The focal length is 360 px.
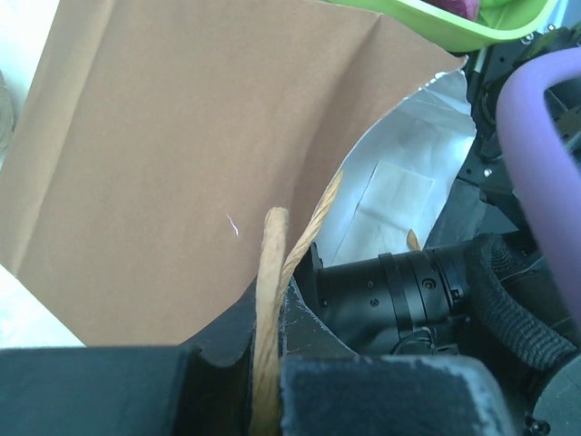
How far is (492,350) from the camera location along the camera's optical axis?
134 mm

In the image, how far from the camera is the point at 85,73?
27.1cm

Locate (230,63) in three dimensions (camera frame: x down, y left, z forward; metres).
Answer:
(-0.085, 0.036, 0.190)

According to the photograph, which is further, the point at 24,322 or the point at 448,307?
the point at 24,322

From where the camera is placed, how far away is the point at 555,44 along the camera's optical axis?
0.29 metres

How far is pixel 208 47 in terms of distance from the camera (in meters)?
0.20

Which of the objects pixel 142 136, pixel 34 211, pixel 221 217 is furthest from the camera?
pixel 34 211

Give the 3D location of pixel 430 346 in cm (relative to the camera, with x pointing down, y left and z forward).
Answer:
(5.6, -6.0, 15.7)

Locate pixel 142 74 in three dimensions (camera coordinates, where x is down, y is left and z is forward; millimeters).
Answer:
(-97, 102, 233)

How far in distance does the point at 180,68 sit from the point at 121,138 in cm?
7.0

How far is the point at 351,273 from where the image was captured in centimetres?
17.4

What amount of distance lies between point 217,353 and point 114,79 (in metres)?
0.25

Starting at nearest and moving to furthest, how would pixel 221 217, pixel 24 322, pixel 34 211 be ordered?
pixel 221 217 → pixel 34 211 → pixel 24 322

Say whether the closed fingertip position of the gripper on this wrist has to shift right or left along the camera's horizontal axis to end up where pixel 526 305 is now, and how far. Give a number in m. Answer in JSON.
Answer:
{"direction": "right", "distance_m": 0.099}

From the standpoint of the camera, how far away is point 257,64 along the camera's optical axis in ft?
0.59

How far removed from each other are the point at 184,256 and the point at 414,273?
0.418 feet

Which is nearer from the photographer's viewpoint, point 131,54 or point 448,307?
point 448,307

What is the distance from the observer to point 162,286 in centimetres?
21.6

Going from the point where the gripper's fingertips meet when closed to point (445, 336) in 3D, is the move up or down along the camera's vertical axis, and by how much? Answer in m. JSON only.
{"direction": "down", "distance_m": 0.027}

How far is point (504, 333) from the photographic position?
4.90 inches

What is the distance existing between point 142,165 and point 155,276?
7.3 cm

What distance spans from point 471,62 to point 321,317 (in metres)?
0.40

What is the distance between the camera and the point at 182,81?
0.694ft

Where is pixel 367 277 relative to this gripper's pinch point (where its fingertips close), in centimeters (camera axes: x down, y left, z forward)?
(0.3, -4.2, 2.2)

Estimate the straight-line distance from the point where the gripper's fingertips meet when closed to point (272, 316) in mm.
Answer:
52

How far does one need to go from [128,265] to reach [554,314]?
0.23 meters

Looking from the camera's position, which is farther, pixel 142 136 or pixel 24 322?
pixel 24 322
